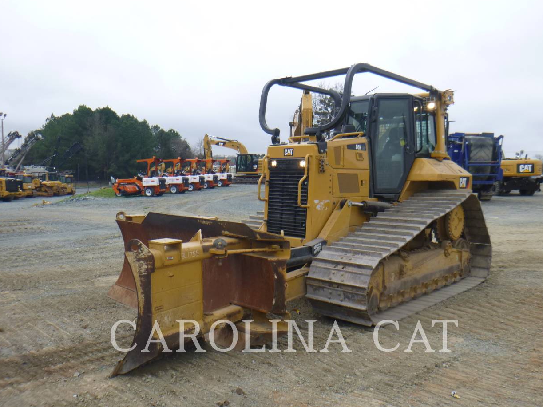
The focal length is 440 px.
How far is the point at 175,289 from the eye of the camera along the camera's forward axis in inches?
139

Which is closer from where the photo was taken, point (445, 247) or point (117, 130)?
point (445, 247)

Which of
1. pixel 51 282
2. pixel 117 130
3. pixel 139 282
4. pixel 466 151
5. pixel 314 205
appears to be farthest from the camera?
pixel 117 130

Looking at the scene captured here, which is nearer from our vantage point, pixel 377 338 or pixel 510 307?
pixel 377 338

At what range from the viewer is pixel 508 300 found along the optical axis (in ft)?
18.6

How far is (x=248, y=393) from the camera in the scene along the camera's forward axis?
3211 millimetres

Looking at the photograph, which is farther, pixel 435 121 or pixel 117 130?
pixel 117 130

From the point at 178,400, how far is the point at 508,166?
25.4 meters

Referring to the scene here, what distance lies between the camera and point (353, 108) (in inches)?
239

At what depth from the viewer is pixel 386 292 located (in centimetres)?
504

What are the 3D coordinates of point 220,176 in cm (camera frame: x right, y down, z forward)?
(-362, -189, 3136)

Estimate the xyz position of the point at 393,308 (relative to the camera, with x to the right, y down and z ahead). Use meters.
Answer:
(1.44, 1.24, 5.20)

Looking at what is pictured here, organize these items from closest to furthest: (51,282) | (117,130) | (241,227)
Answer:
(241,227) → (51,282) → (117,130)

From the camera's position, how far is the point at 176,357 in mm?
3776

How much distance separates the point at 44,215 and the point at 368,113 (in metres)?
12.9

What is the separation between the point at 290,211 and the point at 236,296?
148 cm

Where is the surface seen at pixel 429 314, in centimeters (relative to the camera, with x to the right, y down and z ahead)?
(185, 131, 514)

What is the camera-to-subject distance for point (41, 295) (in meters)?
5.62

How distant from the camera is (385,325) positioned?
4717mm

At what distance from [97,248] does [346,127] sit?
5.83m

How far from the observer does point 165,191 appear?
2607 centimetres

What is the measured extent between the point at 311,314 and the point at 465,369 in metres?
1.76

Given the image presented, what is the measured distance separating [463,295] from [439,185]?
1708mm
